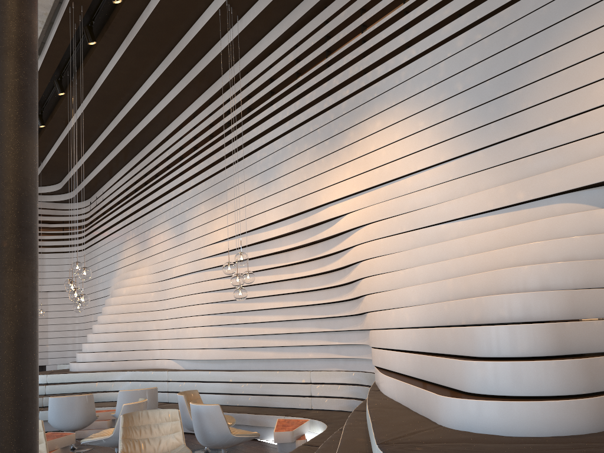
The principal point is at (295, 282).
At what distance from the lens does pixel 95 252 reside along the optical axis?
13.1m

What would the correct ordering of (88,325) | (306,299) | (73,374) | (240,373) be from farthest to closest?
(88,325)
(73,374)
(240,373)
(306,299)

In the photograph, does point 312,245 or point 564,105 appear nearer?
point 564,105

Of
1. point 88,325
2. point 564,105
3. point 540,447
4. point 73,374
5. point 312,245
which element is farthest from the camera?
point 88,325

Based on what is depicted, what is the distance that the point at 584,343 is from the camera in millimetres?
2735

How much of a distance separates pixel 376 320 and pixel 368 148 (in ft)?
5.80

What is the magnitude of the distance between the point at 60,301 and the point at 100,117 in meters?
6.09

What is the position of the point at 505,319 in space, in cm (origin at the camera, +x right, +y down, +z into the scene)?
(124, 22, 307)

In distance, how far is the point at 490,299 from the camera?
317 cm

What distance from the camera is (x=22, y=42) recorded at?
2.81m

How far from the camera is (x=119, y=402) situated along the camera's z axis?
7.35 metres

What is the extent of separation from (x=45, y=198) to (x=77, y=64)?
673 cm

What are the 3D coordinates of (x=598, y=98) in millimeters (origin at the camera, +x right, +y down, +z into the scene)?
(2067, -1261, 3554)

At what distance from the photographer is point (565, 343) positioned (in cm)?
270

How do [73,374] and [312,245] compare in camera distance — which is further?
[73,374]

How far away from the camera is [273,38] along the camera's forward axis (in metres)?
6.75

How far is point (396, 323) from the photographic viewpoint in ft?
15.0

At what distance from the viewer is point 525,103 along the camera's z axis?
3.98 metres

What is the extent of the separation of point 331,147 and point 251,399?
3929mm

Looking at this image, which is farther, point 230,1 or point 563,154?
point 230,1

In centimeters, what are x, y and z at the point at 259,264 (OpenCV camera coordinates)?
(-52, -26, 730)

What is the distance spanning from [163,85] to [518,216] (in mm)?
6573

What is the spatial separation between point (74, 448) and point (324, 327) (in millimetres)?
3813
